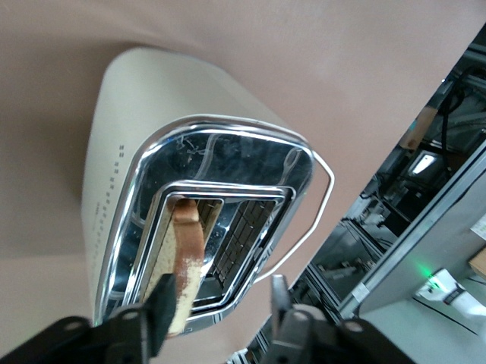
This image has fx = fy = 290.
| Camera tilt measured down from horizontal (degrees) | 43 degrees |
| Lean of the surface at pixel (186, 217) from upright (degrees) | 37 degrees |
